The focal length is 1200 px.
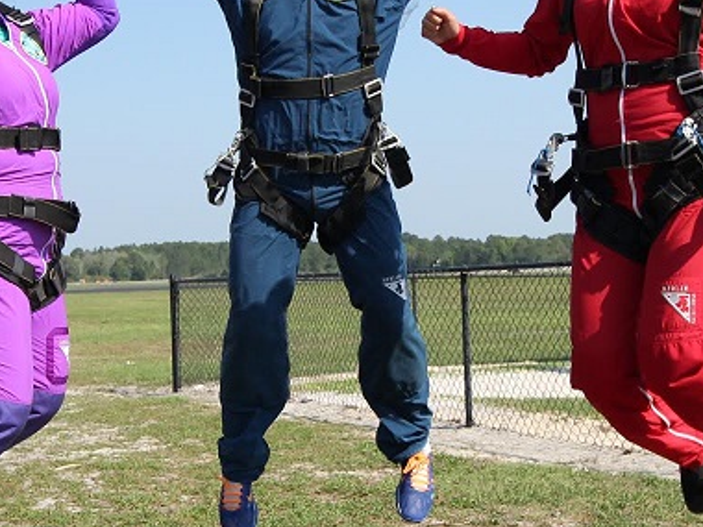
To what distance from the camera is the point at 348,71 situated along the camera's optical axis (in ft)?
13.7

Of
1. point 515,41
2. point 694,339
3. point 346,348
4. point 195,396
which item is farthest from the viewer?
point 346,348

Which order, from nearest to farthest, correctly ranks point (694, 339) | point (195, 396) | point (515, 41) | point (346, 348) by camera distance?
point (694, 339), point (515, 41), point (195, 396), point (346, 348)

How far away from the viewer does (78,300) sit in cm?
6759

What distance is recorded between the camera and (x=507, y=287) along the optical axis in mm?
11170

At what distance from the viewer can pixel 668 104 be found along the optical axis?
3.50 meters

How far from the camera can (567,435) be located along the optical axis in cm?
954

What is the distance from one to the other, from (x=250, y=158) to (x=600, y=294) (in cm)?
133

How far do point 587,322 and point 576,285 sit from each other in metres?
0.14

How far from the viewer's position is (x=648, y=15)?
352cm

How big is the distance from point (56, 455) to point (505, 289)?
184 inches

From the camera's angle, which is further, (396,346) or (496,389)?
(496,389)

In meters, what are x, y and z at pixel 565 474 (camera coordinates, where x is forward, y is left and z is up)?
(7.05, -1.27, -1.25)

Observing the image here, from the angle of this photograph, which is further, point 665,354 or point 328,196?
point 328,196

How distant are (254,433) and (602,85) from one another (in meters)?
1.79

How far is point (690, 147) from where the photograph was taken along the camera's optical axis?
3.43 meters

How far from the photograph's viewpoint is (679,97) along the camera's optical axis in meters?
3.49

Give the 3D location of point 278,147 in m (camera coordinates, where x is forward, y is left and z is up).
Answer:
(4.15, 0.25, 0.40)

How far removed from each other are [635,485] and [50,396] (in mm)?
3701

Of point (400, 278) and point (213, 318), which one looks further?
point (213, 318)

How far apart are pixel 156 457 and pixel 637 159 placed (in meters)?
5.43

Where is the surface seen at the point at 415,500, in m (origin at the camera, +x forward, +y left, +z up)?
(4.37, -0.23, -0.87)

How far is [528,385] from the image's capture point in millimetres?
13524
